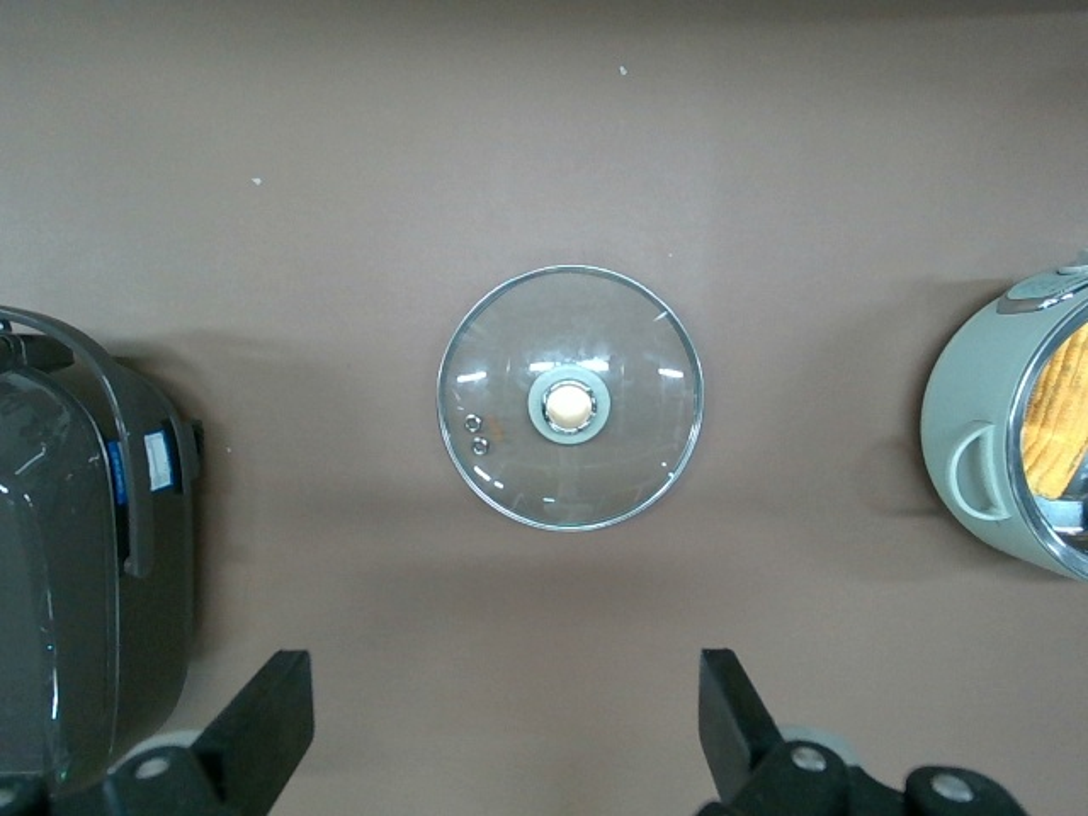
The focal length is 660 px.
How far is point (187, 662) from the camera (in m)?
0.578
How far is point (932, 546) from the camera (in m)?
0.605
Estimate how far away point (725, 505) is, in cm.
60.7
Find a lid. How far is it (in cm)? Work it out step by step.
Pixel: (572, 374)
Edge pixels: (439, 397), (701, 397)
Size in pixels = 701 - 439 = 262 px
True size: about 23.8 cm
Distance from the camera = focal length * true size / size in pixels = 660 * 23.8 / 262 = 60.0 cm
